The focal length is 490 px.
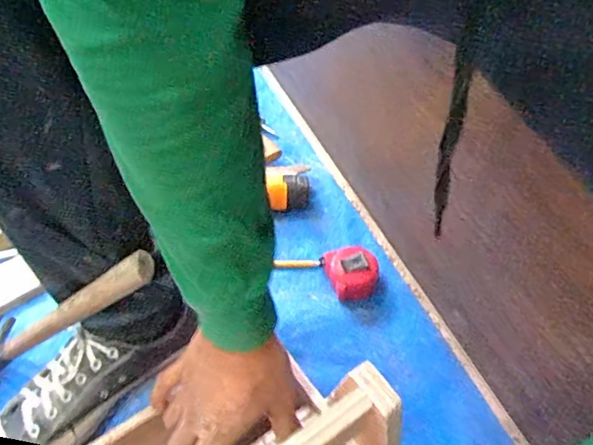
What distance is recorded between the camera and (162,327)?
522mm

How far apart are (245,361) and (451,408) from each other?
271 mm

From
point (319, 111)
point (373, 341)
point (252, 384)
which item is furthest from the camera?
point (319, 111)

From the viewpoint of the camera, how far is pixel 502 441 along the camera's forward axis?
1.690 feet

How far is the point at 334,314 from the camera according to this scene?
0.62 metres

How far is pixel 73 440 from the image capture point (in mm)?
488

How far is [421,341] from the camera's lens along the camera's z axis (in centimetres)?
58.7

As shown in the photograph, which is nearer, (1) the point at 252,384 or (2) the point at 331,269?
(1) the point at 252,384

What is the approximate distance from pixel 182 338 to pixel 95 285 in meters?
0.13

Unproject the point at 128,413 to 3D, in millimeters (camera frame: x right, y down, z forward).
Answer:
(-190, 215, 540)

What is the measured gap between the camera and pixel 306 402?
0.47 m

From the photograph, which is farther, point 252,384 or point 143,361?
point 143,361

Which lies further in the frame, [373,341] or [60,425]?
[373,341]

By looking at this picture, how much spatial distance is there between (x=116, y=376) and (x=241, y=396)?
188 mm

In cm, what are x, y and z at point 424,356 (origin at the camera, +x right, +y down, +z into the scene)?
(14.7, 15.5, 57.4)

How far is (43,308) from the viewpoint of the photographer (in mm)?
611

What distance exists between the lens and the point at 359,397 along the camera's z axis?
34.9 cm

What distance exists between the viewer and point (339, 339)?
1.942 ft

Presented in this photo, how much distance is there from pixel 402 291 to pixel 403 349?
85 millimetres

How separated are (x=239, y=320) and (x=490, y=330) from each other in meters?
0.28

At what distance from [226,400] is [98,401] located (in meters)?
0.19

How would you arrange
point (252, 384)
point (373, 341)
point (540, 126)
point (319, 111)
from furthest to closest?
1. point (319, 111)
2. point (373, 341)
3. point (252, 384)
4. point (540, 126)

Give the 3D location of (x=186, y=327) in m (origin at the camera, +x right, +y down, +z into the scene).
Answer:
(-0.125, 0.119, 0.547)
